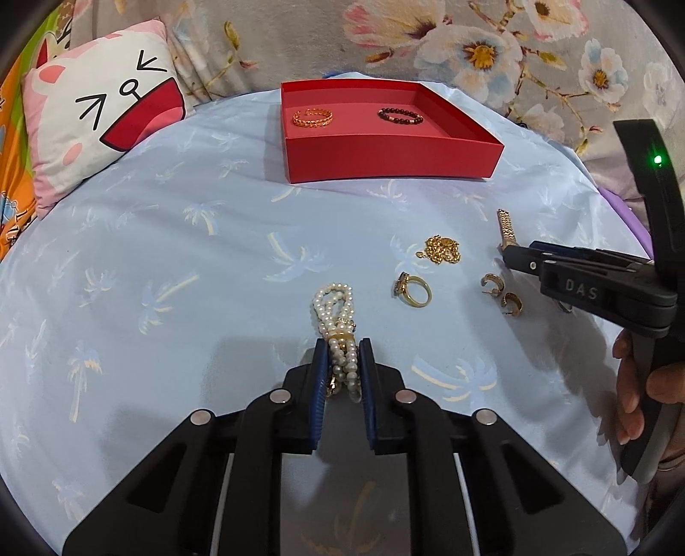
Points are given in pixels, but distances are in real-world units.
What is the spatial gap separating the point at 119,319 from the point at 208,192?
0.147m

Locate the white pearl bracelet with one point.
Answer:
[334,312]

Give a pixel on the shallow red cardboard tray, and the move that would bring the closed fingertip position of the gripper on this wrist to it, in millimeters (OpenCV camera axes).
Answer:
(391, 161), offset (47, -147, 104)

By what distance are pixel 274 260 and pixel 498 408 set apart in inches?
6.46

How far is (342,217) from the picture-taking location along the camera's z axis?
20.3 cm

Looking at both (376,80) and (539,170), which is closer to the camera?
(539,170)

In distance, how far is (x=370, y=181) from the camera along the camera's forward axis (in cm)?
24.5

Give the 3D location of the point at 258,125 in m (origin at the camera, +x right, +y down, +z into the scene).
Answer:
(-0.122, -0.219, 0.322)

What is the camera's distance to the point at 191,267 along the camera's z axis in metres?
0.159

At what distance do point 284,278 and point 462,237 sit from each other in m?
0.146

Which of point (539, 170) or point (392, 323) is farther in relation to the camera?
point (539, 170)

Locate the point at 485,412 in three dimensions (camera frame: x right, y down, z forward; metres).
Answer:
(0.042, 0.040, 0.062)

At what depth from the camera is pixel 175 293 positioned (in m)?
0.145

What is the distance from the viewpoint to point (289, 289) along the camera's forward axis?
0.155 m

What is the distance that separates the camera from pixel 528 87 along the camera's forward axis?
0.333m

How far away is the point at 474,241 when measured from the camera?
19.9cm

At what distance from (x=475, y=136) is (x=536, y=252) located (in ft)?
0.707

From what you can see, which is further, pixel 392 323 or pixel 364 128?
pixel 364 128

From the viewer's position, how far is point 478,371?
0.126 meters
